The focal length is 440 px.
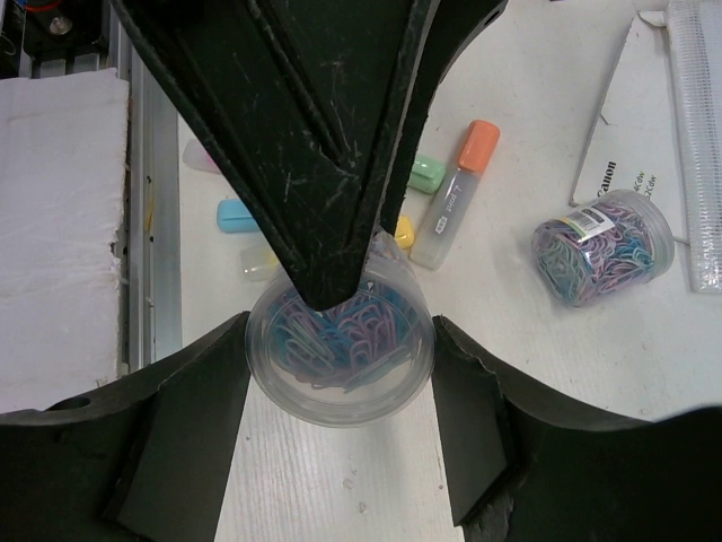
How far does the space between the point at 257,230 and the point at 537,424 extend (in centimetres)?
27.8

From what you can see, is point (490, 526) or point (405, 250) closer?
point (490, 526)

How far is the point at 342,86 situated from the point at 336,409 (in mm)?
88

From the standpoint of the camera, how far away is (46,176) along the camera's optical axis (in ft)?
1.12

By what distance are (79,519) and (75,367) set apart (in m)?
0.28

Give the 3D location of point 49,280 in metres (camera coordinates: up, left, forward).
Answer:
(-0.002, 0.223, 0.312)

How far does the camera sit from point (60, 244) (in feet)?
1.05

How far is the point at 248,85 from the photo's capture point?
9.2 cm

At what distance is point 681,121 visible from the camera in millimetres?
308

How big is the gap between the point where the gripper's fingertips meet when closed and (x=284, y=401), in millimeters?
32

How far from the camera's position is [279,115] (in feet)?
0.31

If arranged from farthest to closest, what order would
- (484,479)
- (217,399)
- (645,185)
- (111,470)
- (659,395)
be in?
1. (645,185)
2. (659,395)
3. (217,399)
4. (484,479)
5. (111,470)

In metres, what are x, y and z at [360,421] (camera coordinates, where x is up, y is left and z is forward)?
(-0.043, 0.000, 0.132)

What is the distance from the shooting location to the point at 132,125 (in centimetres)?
36.2

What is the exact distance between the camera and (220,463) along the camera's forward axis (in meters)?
0.11

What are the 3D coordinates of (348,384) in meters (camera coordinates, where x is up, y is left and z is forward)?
(-0.031, 0.004, 0.130)

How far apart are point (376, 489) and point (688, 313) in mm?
229

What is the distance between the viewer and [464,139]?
0.33 m

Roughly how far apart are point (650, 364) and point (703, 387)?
0.107ft

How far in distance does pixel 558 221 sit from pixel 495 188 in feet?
0.23

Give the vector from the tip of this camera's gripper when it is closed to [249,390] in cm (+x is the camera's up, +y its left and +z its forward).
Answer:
(-5.6, 6.5, 13.5)

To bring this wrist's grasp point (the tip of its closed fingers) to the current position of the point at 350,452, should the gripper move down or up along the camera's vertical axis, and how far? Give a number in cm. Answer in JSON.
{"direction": "down", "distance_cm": 9.0}

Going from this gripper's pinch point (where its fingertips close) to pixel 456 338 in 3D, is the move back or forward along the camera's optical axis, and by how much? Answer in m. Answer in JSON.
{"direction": "back", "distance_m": 0.029}

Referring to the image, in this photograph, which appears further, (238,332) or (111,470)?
(238,332)

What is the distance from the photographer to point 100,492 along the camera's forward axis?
6.2 centimetres

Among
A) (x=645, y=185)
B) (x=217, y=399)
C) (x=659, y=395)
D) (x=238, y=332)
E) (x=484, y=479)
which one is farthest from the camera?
(x=645, y=185)

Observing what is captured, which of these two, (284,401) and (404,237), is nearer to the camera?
(284,401)
